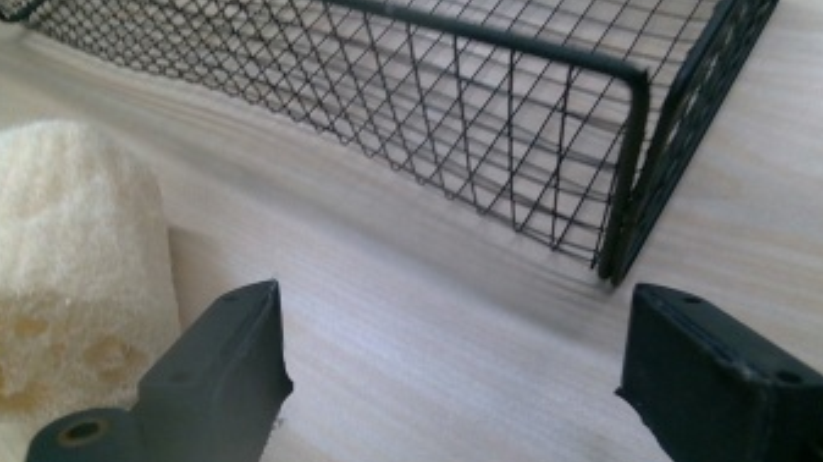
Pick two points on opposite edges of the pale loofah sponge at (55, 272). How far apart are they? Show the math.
Real span: about 8.9 cm
Edges: (1, 415), (107, 139)
Apparent span = sqrt((107 - 1)^2 + (415 - 139)^2) = 296 px
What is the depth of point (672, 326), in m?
0.084
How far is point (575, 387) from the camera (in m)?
0.146
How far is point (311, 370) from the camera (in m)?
0.166
